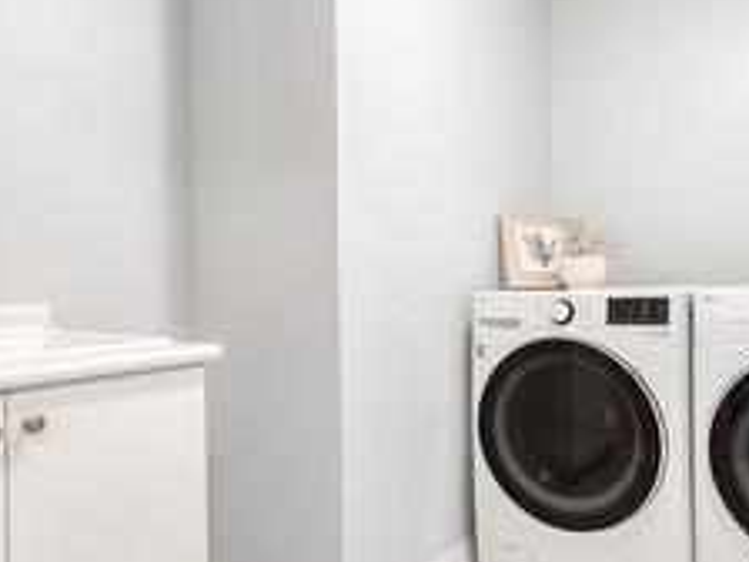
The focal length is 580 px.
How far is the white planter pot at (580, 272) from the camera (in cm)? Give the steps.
Edge pixels: (557, 272), (610, 269)
Real size ≈ 18.5 cm
Size in the image = √((610 - 557)² + (272 - 269)²) = 53 px
Depth = focal length · real size / size in the image = 580 · 18.5 / 53 = 202.5 cm
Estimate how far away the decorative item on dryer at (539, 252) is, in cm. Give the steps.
Edge pixels: (499, 252), (571, 252)
Real size ≈ 27.0 cm
Size in the image = 571 - 499 = 72 px
Depth = focal length · real size / size in the image = 580 · 27.0 / 72 = 217.5 cm
